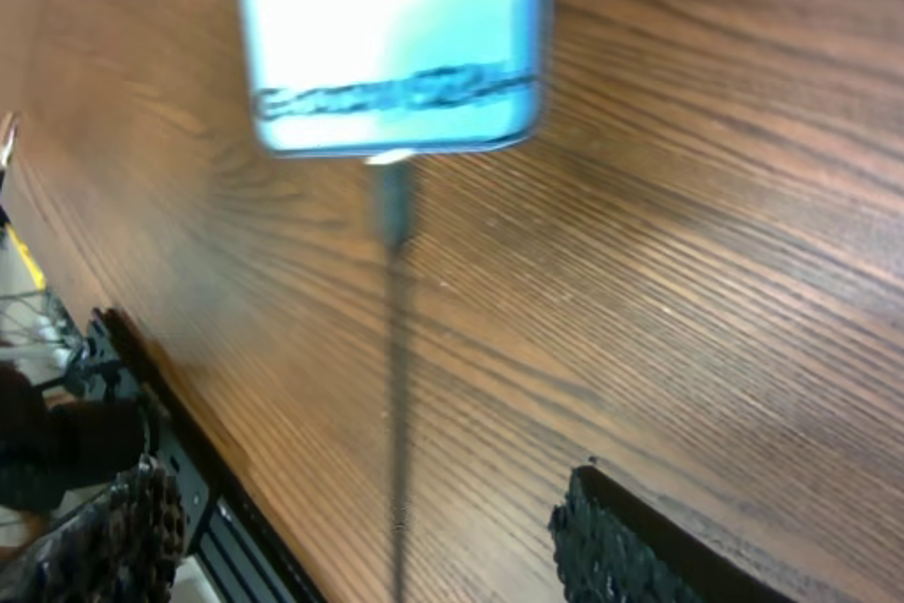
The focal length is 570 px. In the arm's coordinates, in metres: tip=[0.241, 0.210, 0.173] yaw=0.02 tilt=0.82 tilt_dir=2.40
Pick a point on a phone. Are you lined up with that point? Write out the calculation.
Phone: pixel (393, 50)
Going straight down, the gripper lands at: (651, 402)
Error right in the image ~ -0.012 m
Error up in the image ~ 0.089 m
Image right, in the arm's axes = (cos(yaw), sin(yaw)) = (cos(0.02), sin(0.02)) = (1.000, 0.020)
Image up, in the arm's axes = (-sin(yaw), cos(yaw)) = (-0.020, 1.000)
Move = error right * image right + error up * image up = -0.012 * (1.000, 0.020) + 0.089 * (-0.020, 1.000) = (-0.014, 0.089) m
New position = tip + move = (0.241, 0.210) + (-0.014, 0.089) = (0.227, 0.299) m
Distance to move = sqrt((-0.014)**2 + 0.089**2) = 0.090 m
Lined up (within 0.02 m)? 0.090 >= 0.02, so no
